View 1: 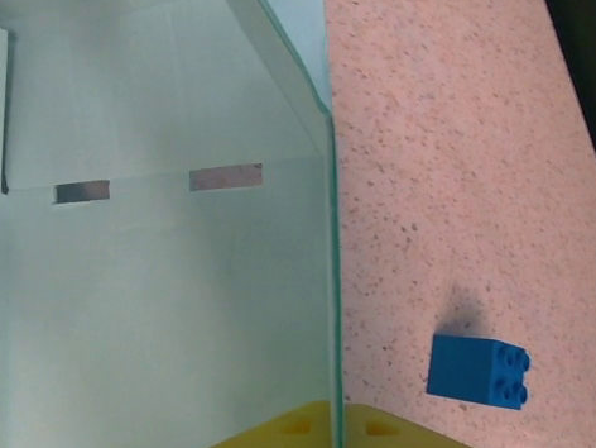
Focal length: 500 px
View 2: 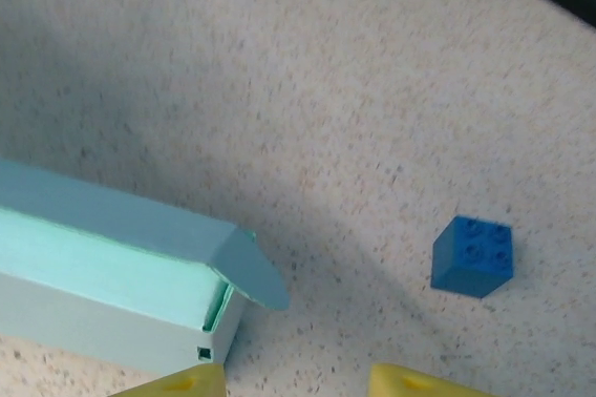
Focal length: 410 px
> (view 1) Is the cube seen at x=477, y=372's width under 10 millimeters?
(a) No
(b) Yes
a
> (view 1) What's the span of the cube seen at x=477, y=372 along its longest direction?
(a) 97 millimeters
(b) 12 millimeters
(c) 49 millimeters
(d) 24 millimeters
c
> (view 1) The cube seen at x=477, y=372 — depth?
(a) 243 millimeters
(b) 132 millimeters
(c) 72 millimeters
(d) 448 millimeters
a
